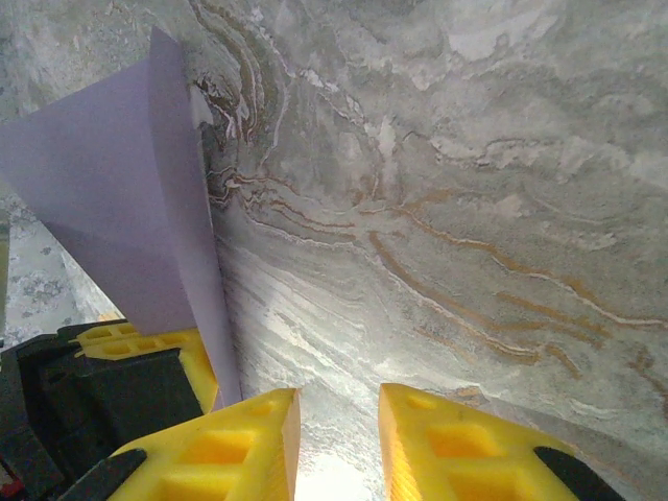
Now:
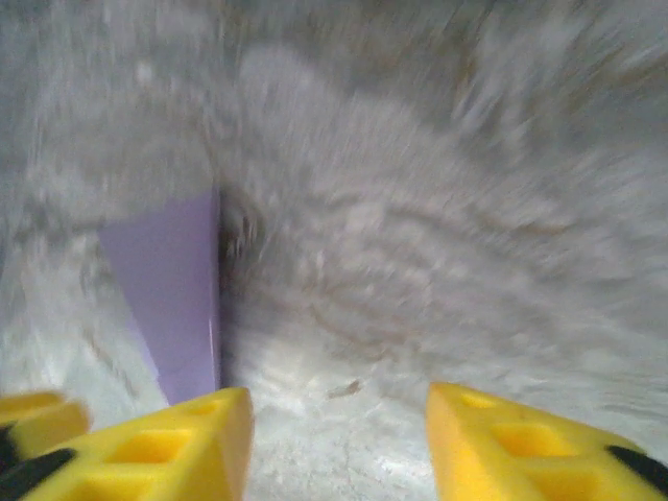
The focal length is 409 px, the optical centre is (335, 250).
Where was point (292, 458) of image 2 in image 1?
[359, 462]
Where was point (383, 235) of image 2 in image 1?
[560, 58]
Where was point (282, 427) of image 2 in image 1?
[340, 416]
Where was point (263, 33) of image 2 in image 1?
out of view
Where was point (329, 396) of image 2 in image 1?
hidden
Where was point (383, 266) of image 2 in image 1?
[554, 148]
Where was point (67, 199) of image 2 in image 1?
[54, 76]
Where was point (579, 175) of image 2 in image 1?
out of view
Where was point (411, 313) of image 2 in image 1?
[639, 276]
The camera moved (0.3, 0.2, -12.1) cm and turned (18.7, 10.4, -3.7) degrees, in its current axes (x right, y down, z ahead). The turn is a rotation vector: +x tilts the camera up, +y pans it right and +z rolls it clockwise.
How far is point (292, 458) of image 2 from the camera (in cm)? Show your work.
Same point in image 1: (359, 462)
Lens distortion: small
Corrected for the turn = (359, 462) rotated by (-18.7, -10.4, 3.7) degrees = (257, 678)
Parallax in y = 678 - 458 = 220 px
Pixels from centre = 678 - 250 = 428 px
Depth = (focal length * move down - pixels from centre * move ahead) / parallax = (409 * 0.2 - 428 * (-12.1)) / 220 = (81.8 - (-5178.8)) / 220 = 5260.6 / 220 = 23.9 cm
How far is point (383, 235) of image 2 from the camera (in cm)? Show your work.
Same point in image 1: (560, 58)
Lens distortion: small
Corrected for the turn = (560, 58) rotated by (-18.7, -10.4, 3.7) degrees = (463, 222)
Parallax in x = 463 - 383 = 80 px
Pixels from centre = 463 - 335 = 128 px
Depth = (focal length * move right - pixels from centre * move ahead) / parallax = (409 * 0.3 - 128 * (-12.1)) / 80 = (122.7 - (-1548.8)) / 80 = 1671.5 / 80 = 20.9 cm
